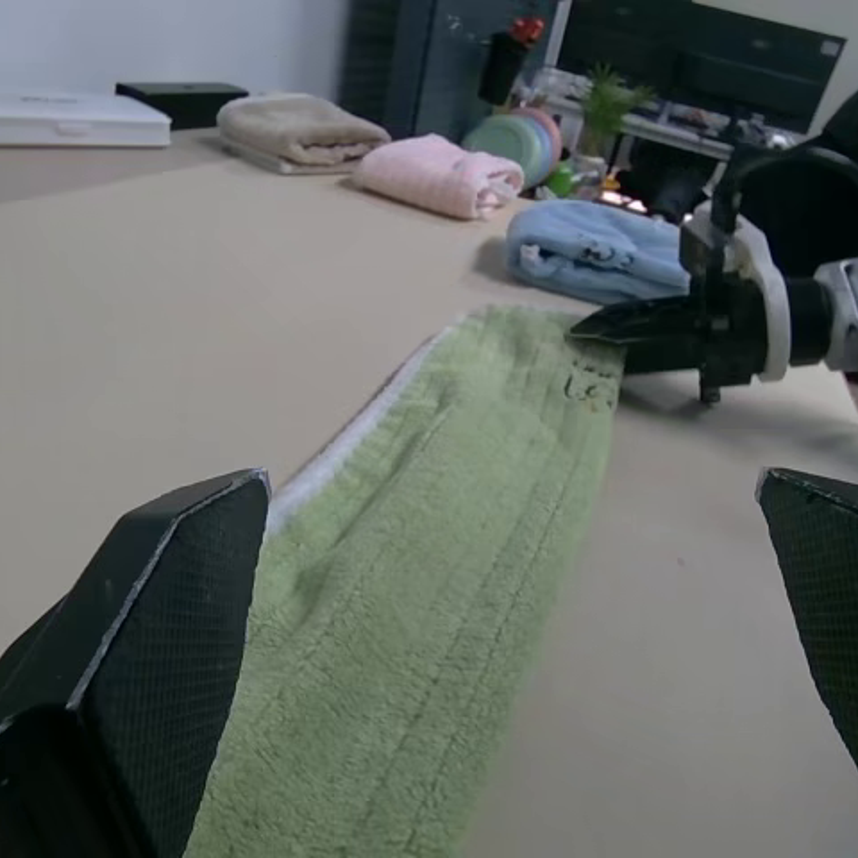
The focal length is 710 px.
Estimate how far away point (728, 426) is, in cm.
40.2
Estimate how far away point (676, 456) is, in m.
0.357
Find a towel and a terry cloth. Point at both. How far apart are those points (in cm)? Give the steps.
Towel: pixel (431, 174), depth ≈ 67.6 cm
Terry cloth: pixel (601, 254), depth ≈ 54.4 cm
Difference across the image ≈ 17.4 cm
Depth difference = 67.6 − 54.4 = 13.2 cm
Straight-line distance = √(difference across the image² + depth difference²) = √(17.4² + 13.2²) = 21.8 cm
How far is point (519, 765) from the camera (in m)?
0.186
